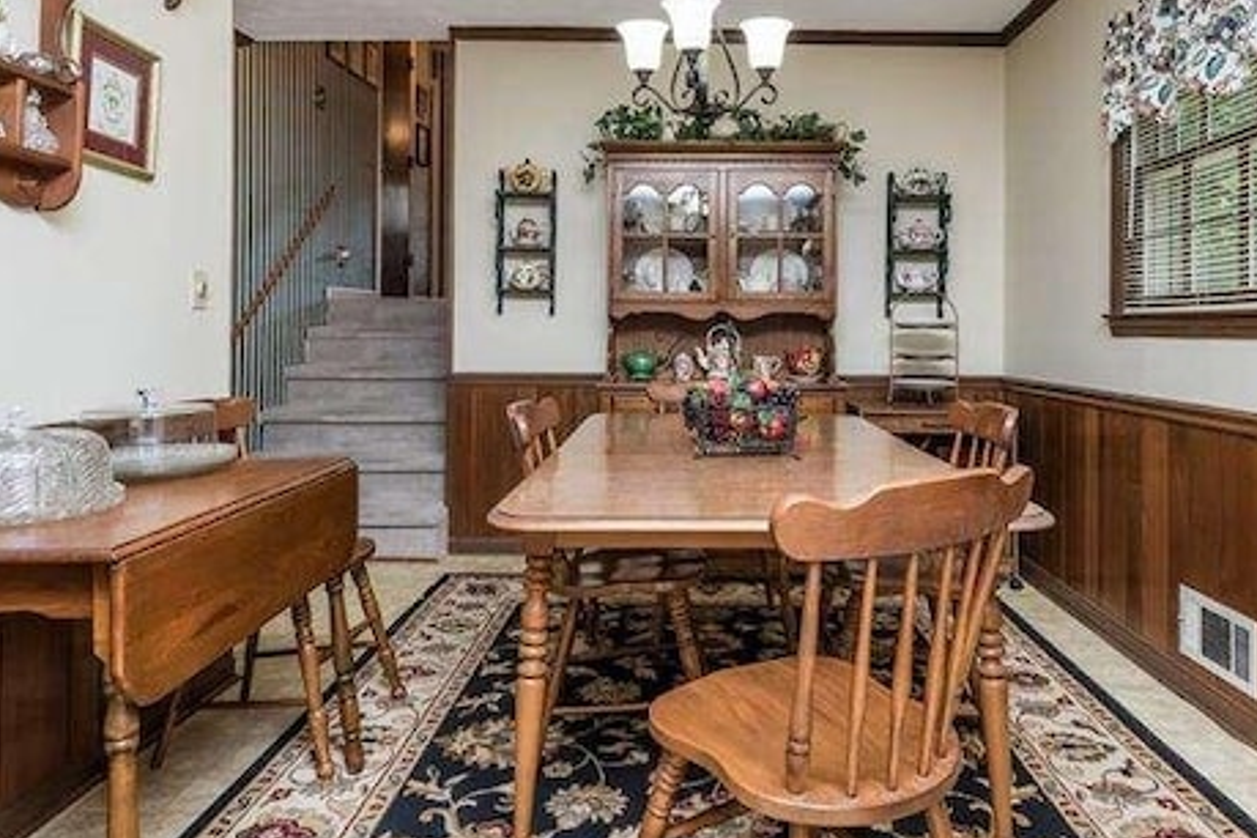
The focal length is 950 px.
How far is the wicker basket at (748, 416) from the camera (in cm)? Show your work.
Edge pixels: (681, 414), (799, 414)
Physical span ≈ 29.1 cm
Span in the image = 799 - 681 = 118 px
Depth = focal length × physical span / span in the image = 950 × 29.1 / 118 = 234.3 cm
